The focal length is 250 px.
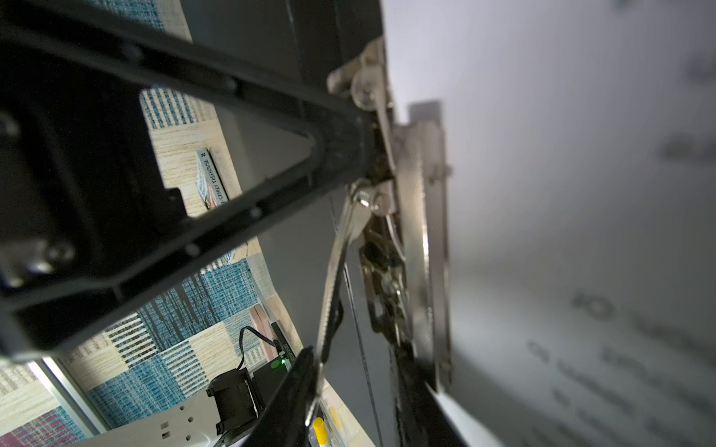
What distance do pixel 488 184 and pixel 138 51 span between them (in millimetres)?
74

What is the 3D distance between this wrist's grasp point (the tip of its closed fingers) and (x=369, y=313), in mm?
19

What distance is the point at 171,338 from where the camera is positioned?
62.9cm

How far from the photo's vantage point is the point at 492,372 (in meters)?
0.064

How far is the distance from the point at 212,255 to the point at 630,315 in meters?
0.082

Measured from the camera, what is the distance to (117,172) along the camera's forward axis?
58mm

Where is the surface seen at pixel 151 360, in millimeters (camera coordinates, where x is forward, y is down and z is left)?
(615, 319, 494)

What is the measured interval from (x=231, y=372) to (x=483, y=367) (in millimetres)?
466

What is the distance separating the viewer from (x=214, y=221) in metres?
0.063

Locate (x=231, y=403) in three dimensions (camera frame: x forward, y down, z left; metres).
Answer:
(0.374, 0.254, 0.182)

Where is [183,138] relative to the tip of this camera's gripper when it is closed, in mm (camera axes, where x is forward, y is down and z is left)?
(450, -218, 367)

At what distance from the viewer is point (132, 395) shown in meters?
0.609

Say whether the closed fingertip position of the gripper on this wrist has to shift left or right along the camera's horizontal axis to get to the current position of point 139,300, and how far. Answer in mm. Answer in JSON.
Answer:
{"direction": "left", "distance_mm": 50}

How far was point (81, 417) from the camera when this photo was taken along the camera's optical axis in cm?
54.2

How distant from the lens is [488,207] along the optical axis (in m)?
0.050

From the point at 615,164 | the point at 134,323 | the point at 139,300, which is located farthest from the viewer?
the point at 134,323

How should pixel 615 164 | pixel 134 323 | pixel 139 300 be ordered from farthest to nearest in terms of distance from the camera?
pixel 134 323
pixel 139 300
pixel 615 164

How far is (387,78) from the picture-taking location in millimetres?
58

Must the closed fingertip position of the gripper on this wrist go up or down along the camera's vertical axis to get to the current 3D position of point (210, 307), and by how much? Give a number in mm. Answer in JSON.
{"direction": "down", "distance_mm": 164}

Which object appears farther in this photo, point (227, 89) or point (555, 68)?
point (227, 89)

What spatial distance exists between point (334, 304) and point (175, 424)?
378mm

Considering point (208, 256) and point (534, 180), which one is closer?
point (534, 180)

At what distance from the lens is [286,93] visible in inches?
2.45

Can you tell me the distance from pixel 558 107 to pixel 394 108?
0.032m

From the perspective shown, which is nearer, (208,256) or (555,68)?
(555,68)

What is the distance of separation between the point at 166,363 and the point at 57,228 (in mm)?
788

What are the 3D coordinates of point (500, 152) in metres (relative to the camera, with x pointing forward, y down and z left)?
(0.044, -0.011, -0.026)
